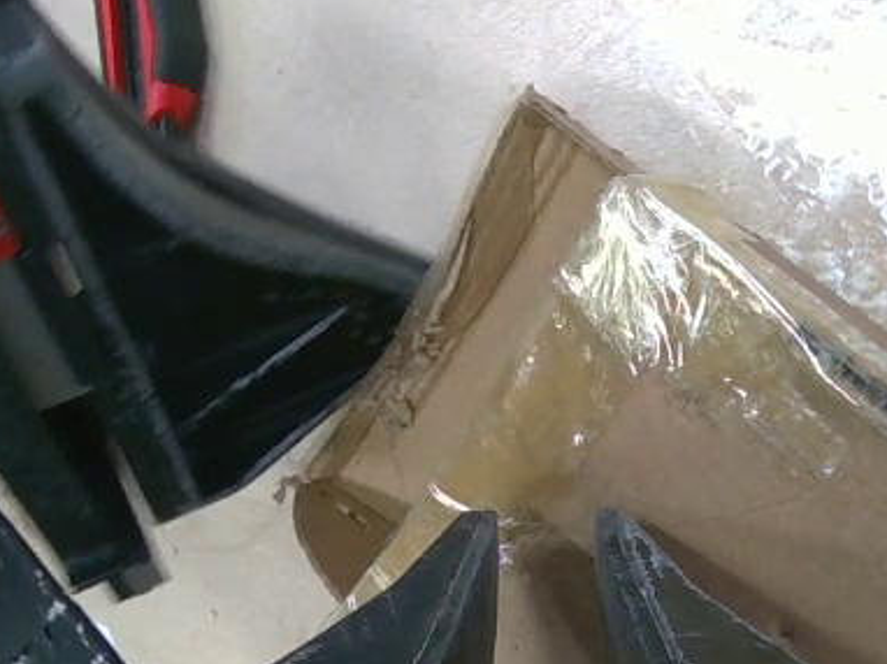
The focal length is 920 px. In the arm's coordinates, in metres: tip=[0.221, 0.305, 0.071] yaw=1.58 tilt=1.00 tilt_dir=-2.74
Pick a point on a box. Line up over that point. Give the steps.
Box: pixel (630, 356)
Spot straight below the gripper: (553, 531)
Error right in the picture ≈ 0.015 m
Error up in the picture ≈ 0.028 m
Picture right, in the arm's axes = (cos(yaw), sin(yaw)) = (cos(1.58), sin(1.58)) = (-0.009, 1.000)
Picture up, in the arm's axes = (-sin(yaw), cos(yaw)) = (-1.000, -0.009)
Move = error right × picture right + error up × picture up = 0.015 × (-0.009, 1.000) + 0.028 × (-1.000, -0.009) = (-0.028, 0.015) m
Goal = tip + move = (0.221, 0.305) + (-0.028, 0.015) = (0.193, 0.320) m
Length of the move = √((-0.028)² + 0.015²) = 0.032 m
Lined up before the move (within 0.02 m)? 0.032 ≥ 0.02, so no
